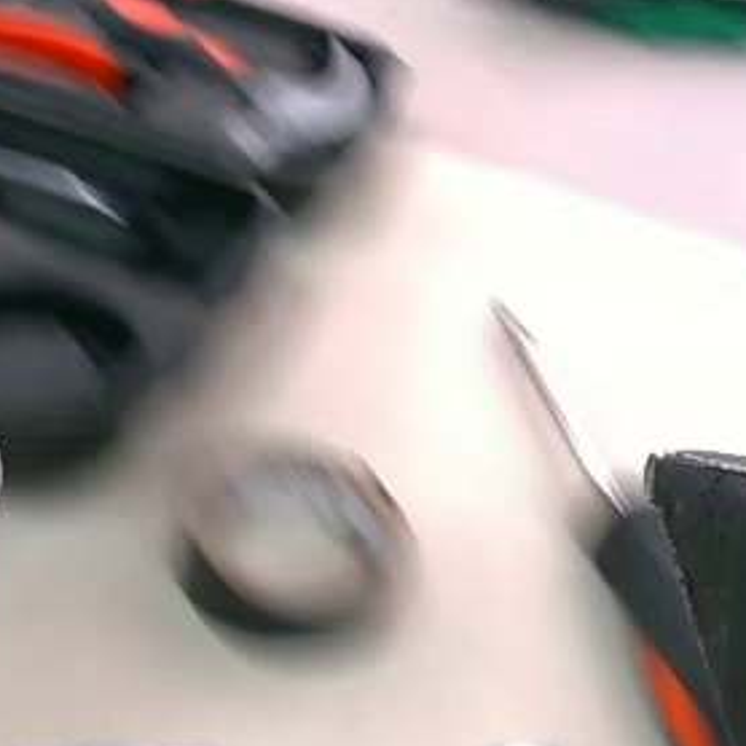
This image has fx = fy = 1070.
Confirm or deny: the tape roll is wider than 9.6 cm. (yes/no)
Answer: no
what depth is the tape roll at
I need it in cm. Tell me briefly.
Answer: 22.8 cm from the camera.
